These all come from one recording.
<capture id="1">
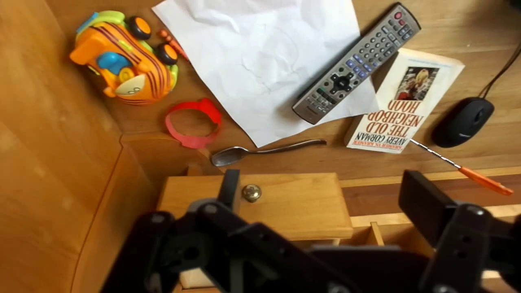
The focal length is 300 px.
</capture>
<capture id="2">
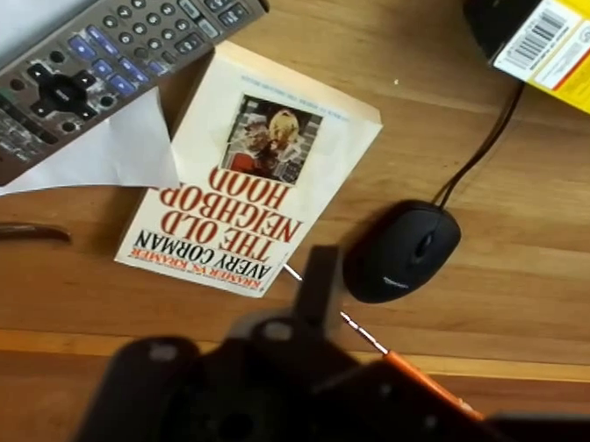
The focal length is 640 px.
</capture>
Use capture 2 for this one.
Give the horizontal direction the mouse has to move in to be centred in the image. Left
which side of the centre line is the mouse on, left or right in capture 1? Right
